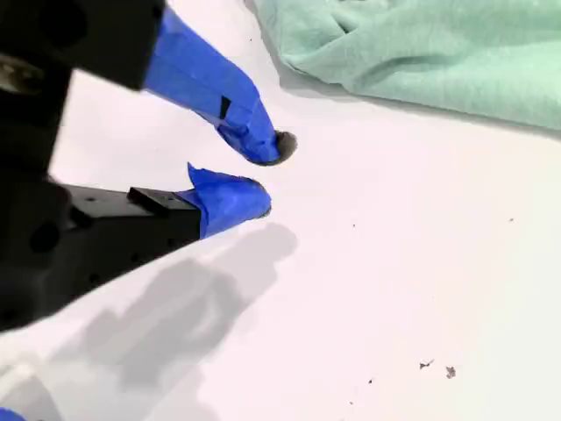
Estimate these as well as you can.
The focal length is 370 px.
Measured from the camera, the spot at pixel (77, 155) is 22.1 centimeters away.
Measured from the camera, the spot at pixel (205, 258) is 16.8 centimeters away.
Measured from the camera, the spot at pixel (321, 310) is 14.5 centimeters away.
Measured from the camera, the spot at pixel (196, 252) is 17.0 centimeters away.
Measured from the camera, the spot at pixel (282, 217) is 17.2 centimeters away.
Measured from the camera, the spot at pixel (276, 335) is 14.3 centimeters away.
